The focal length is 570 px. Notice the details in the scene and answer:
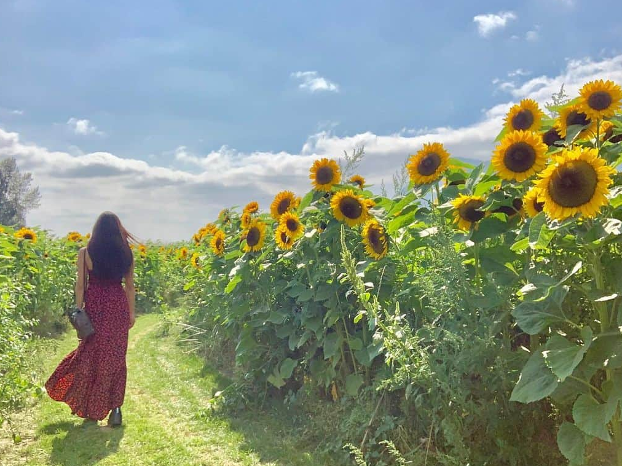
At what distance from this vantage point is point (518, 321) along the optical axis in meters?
2.56

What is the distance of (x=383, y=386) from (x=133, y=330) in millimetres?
8502

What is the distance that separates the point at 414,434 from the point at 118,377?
2963 mm

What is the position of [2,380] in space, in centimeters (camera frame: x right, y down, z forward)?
(-246, 118, 451)

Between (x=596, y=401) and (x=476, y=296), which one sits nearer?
(x=596, y=401)

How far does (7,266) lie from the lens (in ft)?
21.9

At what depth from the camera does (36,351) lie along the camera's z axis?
7168 mm

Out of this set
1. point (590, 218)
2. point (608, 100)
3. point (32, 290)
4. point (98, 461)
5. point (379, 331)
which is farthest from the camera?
point (32, 290)

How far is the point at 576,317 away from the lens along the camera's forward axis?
292 centimetres

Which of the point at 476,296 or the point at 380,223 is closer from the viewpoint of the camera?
the point at 476,296

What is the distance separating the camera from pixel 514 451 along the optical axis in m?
2.95

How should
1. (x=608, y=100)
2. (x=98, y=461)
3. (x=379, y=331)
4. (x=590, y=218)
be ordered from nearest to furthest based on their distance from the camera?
1. (x=590, y=218)
2. (x=608, y=100)
3. (x=379, y=331)
4. (x=98, y=461)

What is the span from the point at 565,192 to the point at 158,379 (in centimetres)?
547

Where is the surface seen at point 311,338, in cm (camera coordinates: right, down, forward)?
(0, 86, 461)

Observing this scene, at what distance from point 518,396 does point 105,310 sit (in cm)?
393

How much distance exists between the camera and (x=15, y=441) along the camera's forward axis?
4.08 m

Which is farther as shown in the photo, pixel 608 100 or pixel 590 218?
pixel 608 100

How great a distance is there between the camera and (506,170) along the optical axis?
288 centimetres

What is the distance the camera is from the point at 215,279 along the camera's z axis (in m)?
6.19

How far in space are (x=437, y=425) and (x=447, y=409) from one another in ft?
0.74

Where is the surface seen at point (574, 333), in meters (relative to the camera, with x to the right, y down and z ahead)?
(1.39, 0.53, 3.01)

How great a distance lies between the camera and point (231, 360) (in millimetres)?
6944

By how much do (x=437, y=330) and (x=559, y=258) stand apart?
0.71 metres
